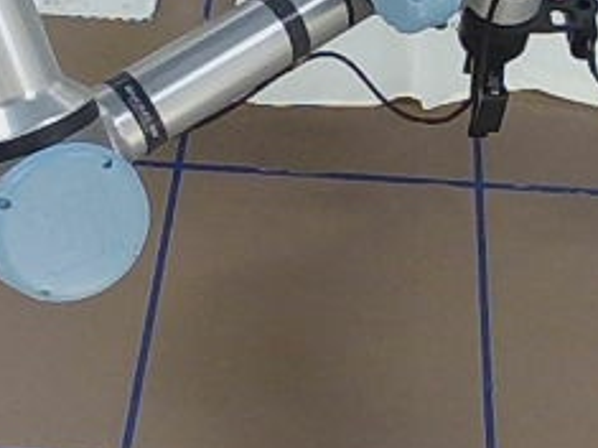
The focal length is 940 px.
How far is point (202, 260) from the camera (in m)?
1.168
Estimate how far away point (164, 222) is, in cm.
119.9
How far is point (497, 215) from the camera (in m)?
1.211
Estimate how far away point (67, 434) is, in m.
1.039
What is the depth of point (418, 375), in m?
1.083
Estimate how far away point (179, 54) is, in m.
0.842
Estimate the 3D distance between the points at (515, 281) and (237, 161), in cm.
39.3
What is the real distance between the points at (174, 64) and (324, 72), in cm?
53.4
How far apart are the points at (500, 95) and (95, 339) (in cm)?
54.1
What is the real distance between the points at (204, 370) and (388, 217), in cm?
30.8
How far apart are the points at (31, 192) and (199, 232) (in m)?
0.570
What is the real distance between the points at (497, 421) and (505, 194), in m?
0.314
